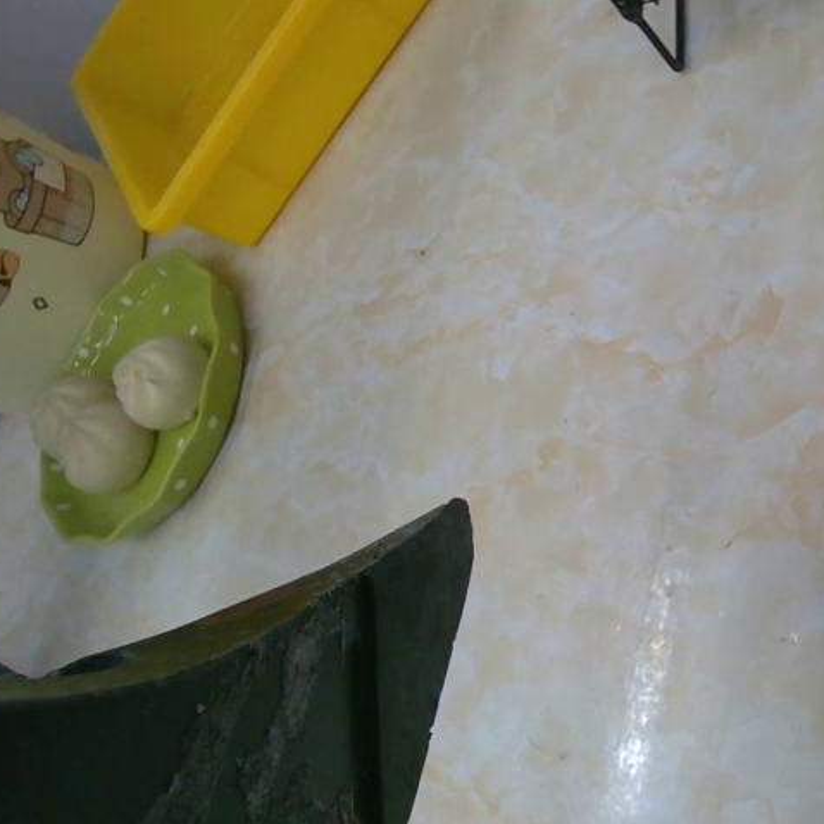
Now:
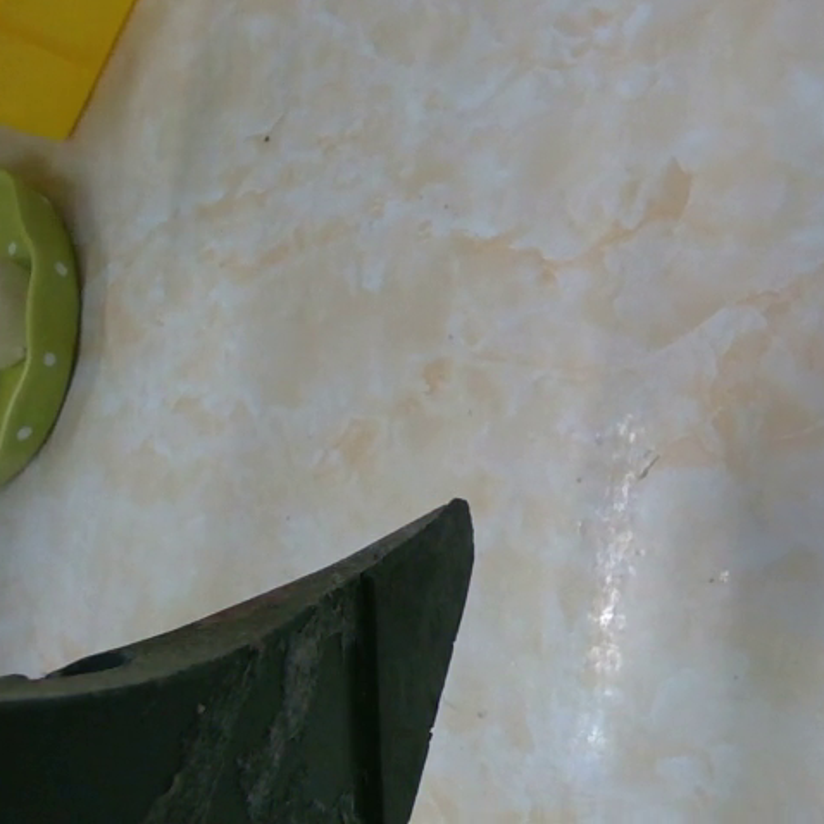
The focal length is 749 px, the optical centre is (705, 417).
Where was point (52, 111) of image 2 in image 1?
[248, 222]
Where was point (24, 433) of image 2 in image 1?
[180, 484]
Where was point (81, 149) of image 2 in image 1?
[262, 253]
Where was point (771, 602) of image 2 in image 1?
out of view
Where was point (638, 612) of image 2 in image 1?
[716, 667]
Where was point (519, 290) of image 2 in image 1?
[629, 385]
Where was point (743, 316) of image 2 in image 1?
[821, 415]
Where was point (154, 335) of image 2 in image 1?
[302, 407]
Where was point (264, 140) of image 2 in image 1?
[420, 253]
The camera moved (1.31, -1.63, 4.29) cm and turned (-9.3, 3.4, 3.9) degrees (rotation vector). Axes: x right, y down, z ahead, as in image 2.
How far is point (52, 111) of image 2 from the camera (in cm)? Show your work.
Same point in image 1: (248, 222)
Lens distortion: too large to triangulate
Depth ≈ 38.6 cm
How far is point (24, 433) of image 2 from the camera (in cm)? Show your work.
Same point in image 1: (180, 484)
Lens distortion: too large to triangulate
Depth ≈ 37.8 cm
